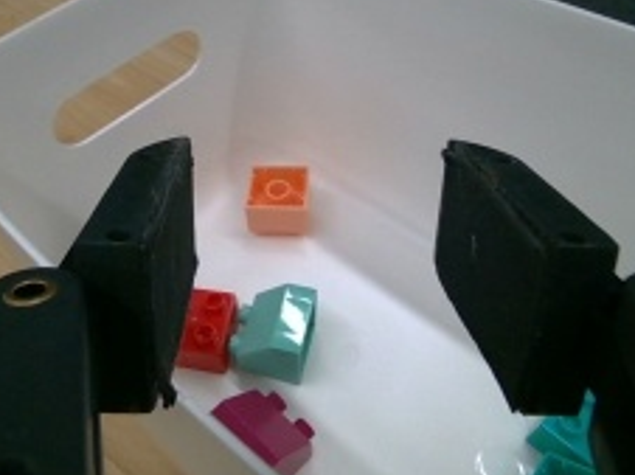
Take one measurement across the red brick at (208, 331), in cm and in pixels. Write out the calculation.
Physical size: about 3.4 cm
Opposite edges: (202, 368), (215, 290)
Size in pixels = sqrt((215 - 202)^2 + (368 - 290)^2) = 79 px
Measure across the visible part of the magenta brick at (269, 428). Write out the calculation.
Physical size: about 3.7 cm
Opposite edges: (236, 395), (304, 462)
Size in pixels = sqrt((304 - 236)^2 + (462 - 395)^2) = 95 px
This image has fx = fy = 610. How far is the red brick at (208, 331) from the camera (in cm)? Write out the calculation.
Depth = focal length * physical size / size in pixels = 610 * 3.4 / 79 = 26.3 cm
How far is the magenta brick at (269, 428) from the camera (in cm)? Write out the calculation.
Depth = focal length * physical size / size in pixels = 610 * 3.7 / 95 = 23.8 cm
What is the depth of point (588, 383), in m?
0.078
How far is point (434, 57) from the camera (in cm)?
26.0
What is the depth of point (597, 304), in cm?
7.5
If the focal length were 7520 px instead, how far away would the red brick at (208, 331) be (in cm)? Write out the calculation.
Depth = focal length * physical size / size in pixels = 7520 * 3.4 / 79 = 323.6 cm
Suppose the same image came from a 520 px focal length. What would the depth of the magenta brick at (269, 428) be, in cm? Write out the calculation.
Depth = focal length * physical size / size in pixels = 520 * 3.7 / 95 = 20.3 cm
